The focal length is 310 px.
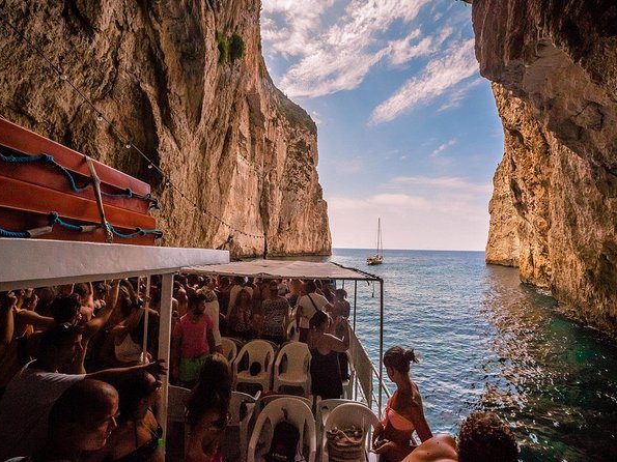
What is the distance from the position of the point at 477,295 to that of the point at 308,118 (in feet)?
184

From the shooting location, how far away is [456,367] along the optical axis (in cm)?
1126

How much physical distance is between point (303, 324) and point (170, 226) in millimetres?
11248

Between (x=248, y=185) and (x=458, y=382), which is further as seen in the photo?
(x=248, y=185)

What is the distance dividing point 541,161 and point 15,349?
27124mm

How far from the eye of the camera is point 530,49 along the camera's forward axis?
828 cm

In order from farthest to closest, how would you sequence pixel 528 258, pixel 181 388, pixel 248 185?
pixel 248 185, pixel 528 258, pixel 181 388

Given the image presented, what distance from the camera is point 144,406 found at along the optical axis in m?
2.11

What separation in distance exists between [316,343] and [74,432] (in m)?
2.89

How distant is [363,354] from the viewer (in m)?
5.39

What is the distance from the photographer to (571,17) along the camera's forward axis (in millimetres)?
6111

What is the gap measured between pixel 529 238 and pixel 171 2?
114 feet

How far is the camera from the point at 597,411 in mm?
7430

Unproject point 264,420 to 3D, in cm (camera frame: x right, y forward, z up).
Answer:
(-45, 328, -197)

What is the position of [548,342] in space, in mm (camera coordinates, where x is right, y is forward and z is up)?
(10371, 13204, -4821)

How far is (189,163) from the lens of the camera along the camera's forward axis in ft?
54.3

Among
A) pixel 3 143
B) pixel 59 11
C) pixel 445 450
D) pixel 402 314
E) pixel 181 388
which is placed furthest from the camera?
pixel 402 314

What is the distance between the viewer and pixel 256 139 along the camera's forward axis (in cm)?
4403

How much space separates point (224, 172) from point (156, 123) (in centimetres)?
934

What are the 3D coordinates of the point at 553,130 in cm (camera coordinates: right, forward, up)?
(790, 984, 326)

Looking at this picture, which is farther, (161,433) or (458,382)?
(458,382)

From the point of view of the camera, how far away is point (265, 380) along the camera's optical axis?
4827 millimetres

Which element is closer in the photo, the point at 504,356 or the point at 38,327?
the point at 38,327
